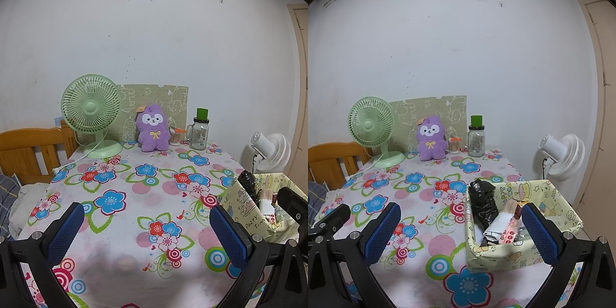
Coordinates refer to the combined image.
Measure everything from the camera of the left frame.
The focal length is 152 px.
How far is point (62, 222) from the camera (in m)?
0.079
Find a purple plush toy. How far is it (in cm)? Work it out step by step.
Position in the image: (154, 129)
Endpoints: (138, 130), (167, 126)
Size in the image = √((167 − 138)² + (130 − 126)²) = 29 px
True size ≈ 12.9 cm
Distance from the camera = focal length × true size / size in the image = 152 × 12.9 / 29 = 67.6 cm
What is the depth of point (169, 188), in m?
0.415
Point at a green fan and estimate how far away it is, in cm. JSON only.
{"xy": [91, 111], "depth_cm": 45.8}
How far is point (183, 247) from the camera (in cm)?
24.8
